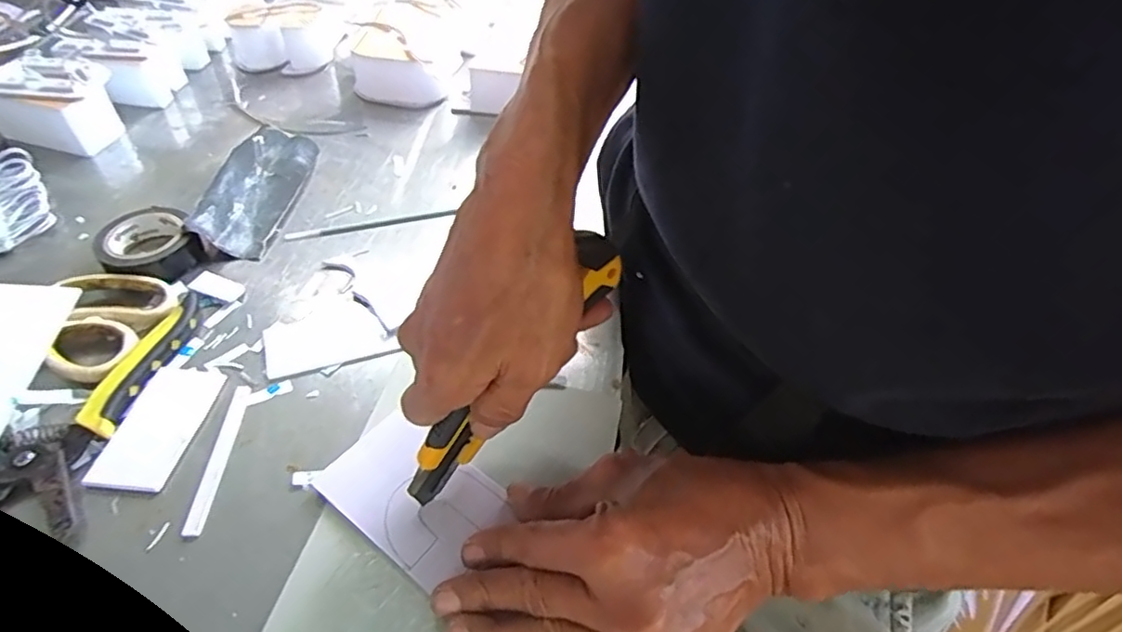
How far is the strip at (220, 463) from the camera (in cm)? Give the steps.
Edges: (245, 385), (188, 539)
Real span ≈ 8.7 cm
Apparent span = √((245 − 188)² + (539 − 385)²) = 164 px
Focal length ≈ 630 px
Distance from the camera = focal length × real span ÷ apparent span = 630 × 8.7 ÷ 164 = 33.4 cm
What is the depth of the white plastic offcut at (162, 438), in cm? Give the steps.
Edges: (82, 483), (226, 376)
Real span ≈ 9.9 cm
Apparent span = √((226 − 82)² + (483 − 376)²) = 179 px
Distance from the camera = focal length × real span ÷ apparent span = 630 × 9.9 ÷ 179 = 34.8 cm
